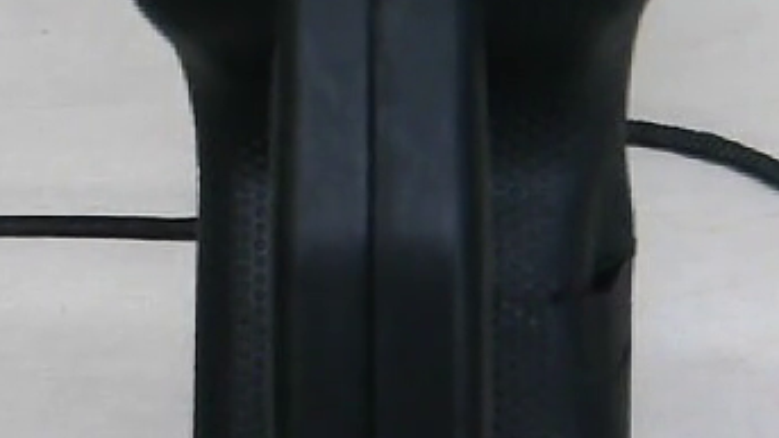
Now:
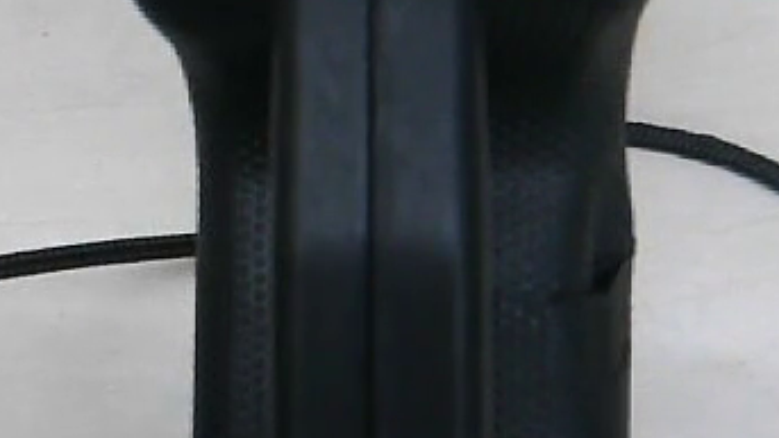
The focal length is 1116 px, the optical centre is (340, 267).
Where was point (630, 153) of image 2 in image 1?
[630, 151]
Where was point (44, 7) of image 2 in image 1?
[43, 4]
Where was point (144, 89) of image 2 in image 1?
[143, 86]
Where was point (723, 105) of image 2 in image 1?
[723, 102]
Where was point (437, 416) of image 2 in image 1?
moved
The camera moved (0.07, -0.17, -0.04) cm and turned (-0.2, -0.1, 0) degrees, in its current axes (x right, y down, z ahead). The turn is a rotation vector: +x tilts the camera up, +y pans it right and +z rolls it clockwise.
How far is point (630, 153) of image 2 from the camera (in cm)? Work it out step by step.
In image 1: (630, 151)
Lens distortion: small
Corrected for the turn = (630, 151) rotated by (0.2, 0.1, 0) degrees = (632, 147)
Disparity in y = 147 - 153 = -6 px, too small to triangulate
Estimated depth ≈ 31.6 cm
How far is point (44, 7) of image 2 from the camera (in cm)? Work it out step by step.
In image 1: (43, 4)
Lens distortion: small
Corrected for the turn = (43, 4) rotated by (0.2, 0.1, 0) degrees = (45, 0)
Disparity in y = 0 - 7 = -7 px, too small to triangulate
Estimated depth ≈ 34.3 cm
